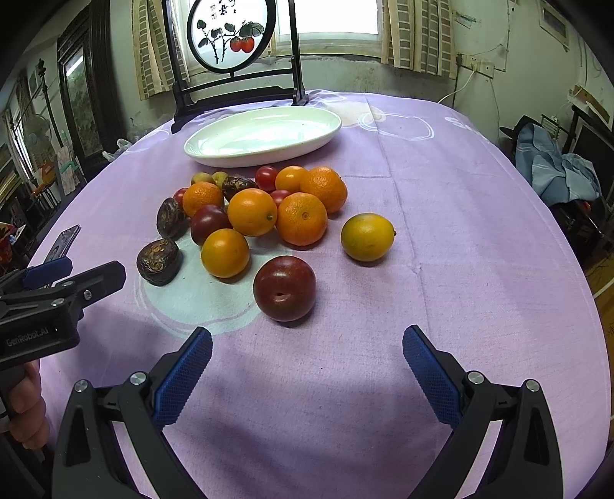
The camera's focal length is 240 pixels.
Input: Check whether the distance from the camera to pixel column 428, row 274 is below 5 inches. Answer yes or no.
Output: No.
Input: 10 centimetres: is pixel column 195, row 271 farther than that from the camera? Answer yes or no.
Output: Yes.
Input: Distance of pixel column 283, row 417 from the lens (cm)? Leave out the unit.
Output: 11.4
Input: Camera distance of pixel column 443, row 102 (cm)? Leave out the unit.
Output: 81.8
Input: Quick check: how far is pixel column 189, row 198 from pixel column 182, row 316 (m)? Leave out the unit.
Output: 0.114
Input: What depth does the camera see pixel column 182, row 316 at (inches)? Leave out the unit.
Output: 6.3
